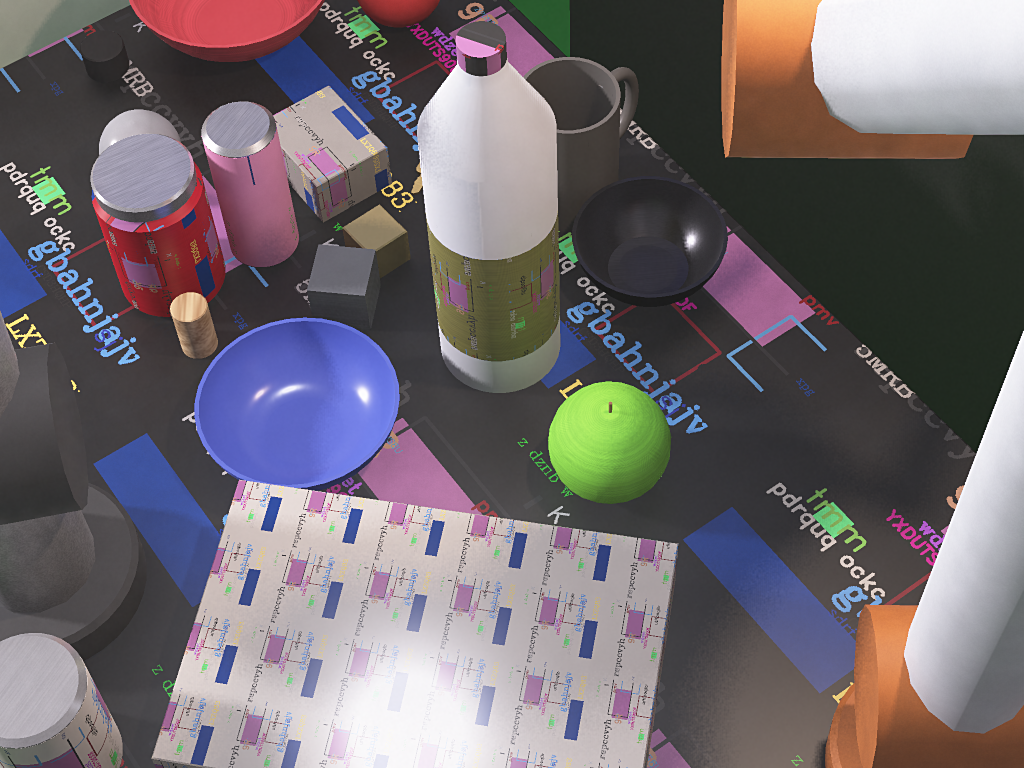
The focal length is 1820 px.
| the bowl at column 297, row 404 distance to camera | 131 cm |
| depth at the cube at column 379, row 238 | 135 cm |
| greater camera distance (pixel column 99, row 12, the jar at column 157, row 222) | Pixel column 99, row 12 |
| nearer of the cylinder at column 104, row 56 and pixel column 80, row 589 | Pixel column 80, row 589 |
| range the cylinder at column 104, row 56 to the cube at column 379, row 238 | 31 cm |
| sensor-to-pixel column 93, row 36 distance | 149 cm |
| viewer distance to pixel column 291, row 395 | 131 cm |
